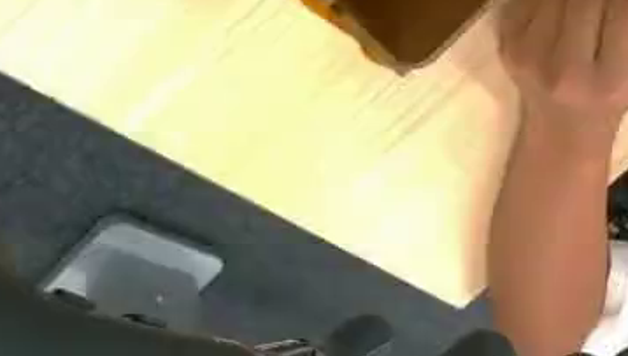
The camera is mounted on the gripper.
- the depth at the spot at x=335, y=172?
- 0.475 m
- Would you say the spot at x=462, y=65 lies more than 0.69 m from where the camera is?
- no
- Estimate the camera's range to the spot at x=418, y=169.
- 0.502 m
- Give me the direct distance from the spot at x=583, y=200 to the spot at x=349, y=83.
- 0.184 m
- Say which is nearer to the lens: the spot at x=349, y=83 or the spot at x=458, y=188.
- the spot at x=349, y=83
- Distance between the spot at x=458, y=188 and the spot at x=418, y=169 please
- 0.047 m
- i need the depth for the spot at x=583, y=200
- 0.491 m
